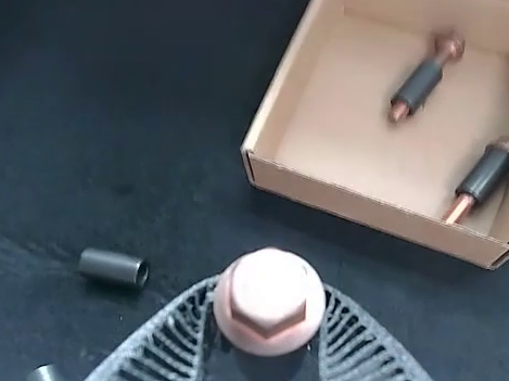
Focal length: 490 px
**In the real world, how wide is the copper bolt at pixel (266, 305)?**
2.4 centimetres.

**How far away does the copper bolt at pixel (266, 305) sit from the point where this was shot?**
10.6 centimetres.

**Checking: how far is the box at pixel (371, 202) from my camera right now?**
25.6 centimetres.

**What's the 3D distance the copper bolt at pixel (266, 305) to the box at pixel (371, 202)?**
16.0 centimetres.

